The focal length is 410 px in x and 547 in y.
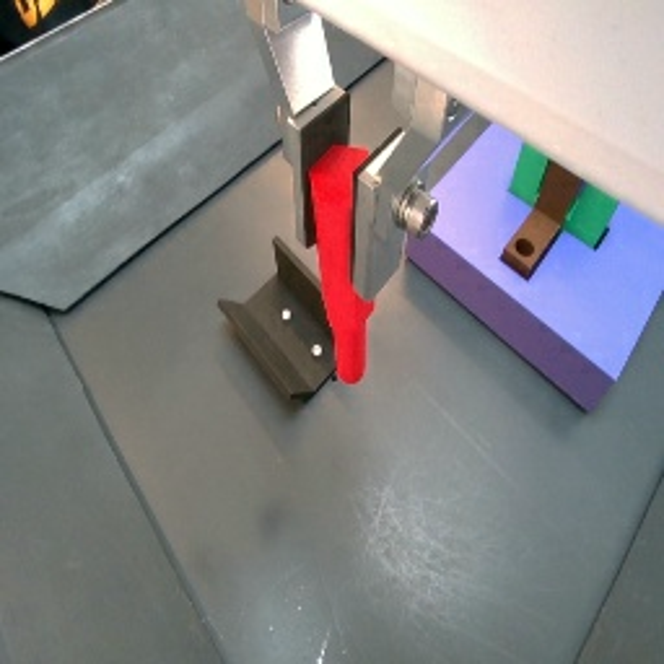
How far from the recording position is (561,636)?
0.32 metres

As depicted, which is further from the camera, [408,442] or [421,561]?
[408,442]

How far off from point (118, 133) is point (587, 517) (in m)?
0.60

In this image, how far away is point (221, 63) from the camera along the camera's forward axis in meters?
0.56

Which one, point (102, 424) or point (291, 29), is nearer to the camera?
point (291, 29)

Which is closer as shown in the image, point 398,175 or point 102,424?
point 398,175

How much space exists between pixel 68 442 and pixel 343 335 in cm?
32.7

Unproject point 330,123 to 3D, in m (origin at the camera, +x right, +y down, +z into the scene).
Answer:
(0.002, -0.052, 0.135)

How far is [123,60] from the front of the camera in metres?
0.50

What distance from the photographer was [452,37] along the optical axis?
6.7 cm

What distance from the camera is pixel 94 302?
1.593 feet

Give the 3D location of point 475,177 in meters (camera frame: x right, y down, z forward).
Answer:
(0.176, -0.135, 0.469)

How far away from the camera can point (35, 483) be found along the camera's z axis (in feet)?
1.13

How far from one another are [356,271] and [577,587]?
0.33m

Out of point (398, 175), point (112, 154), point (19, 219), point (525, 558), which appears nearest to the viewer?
point (398, 175)

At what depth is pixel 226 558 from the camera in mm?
356

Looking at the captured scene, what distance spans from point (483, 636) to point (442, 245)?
0.28 m

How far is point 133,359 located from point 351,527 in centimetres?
27.4

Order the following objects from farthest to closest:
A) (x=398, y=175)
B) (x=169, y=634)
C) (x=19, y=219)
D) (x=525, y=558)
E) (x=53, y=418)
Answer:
1. (x=19, y=219)
2. (x=53, y=418)
3. (x=525, y=558)
4. (x=169, y=634)
5. (x=398, y=175)

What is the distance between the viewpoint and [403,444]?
15.48 inches

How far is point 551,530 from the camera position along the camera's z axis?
35.3 centimetres

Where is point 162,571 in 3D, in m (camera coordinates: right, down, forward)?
(-0.137, 0.152, 0.339)

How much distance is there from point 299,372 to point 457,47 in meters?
0.37
